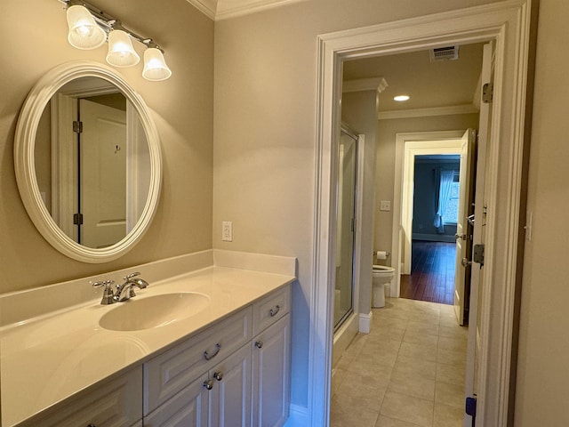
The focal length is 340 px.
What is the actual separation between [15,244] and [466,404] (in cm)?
207

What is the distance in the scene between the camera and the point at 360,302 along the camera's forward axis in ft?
10.4

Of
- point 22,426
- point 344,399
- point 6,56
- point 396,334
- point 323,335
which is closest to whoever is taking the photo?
point 22,426

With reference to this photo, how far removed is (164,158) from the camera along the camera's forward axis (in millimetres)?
1693

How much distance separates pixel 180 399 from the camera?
1.07 meters

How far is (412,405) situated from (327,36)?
2.21 meters

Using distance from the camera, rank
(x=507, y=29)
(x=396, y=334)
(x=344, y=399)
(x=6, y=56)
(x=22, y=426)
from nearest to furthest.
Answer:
(x=22, y=426) → (x=6, y=56) → (x=507, y=29) → (x=344, y=399) → (x=396, y=334)

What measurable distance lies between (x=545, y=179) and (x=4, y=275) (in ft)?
6.19

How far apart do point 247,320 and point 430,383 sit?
5.44 feet

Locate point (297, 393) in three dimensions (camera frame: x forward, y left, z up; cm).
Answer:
(185, -7, -100)

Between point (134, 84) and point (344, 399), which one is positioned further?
point (344, 399)

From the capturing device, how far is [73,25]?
118 cm

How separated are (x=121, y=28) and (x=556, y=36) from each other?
161 cm

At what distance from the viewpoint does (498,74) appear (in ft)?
4.79

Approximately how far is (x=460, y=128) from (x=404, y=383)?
9.67 feet

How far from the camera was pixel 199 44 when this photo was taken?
1.88m

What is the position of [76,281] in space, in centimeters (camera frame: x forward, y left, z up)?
(128, 79, -26)

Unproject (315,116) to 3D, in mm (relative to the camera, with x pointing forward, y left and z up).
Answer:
(1747, -160, 507)

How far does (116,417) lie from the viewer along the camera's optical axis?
0.88 meters

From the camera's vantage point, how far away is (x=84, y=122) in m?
1.34

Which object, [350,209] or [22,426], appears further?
[350,209]

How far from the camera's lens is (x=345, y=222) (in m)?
3.05
